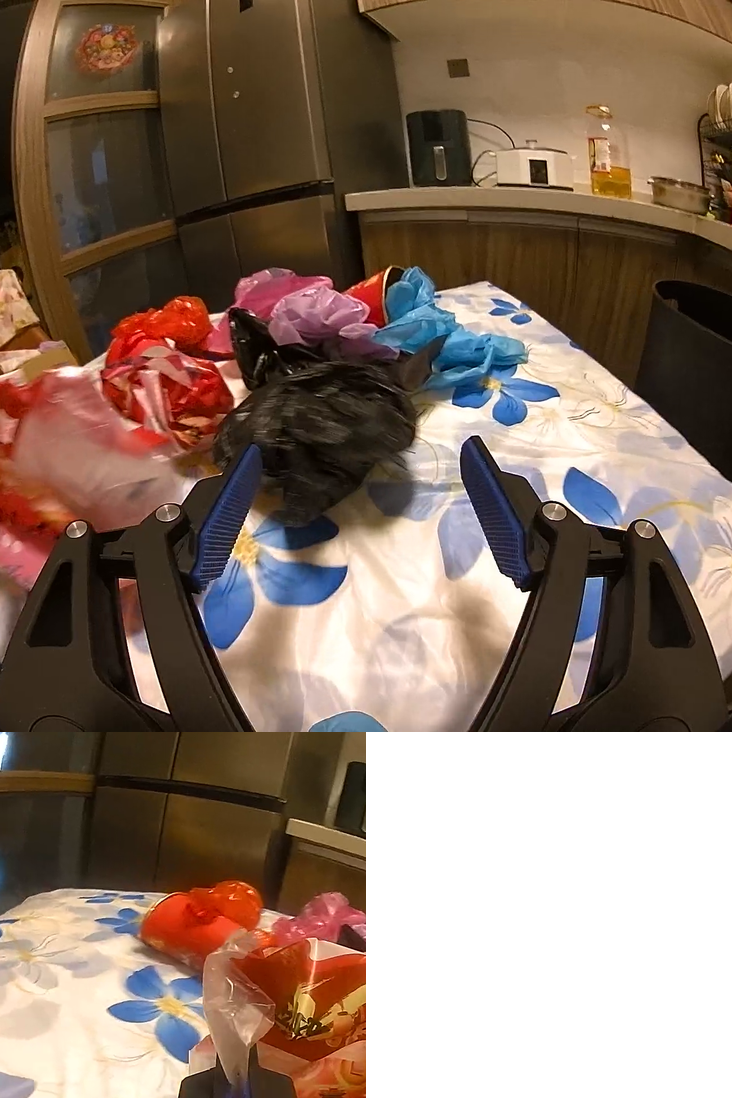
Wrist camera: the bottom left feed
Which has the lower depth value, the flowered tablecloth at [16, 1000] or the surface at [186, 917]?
The flowered tablecloth at [16, 1000].
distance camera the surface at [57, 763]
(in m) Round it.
1.16 m.
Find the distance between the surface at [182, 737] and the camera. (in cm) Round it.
99 cm.
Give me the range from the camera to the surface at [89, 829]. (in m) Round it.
1.32 m.
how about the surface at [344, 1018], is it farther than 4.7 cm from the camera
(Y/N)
Y.
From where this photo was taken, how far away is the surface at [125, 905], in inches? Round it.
19 in.
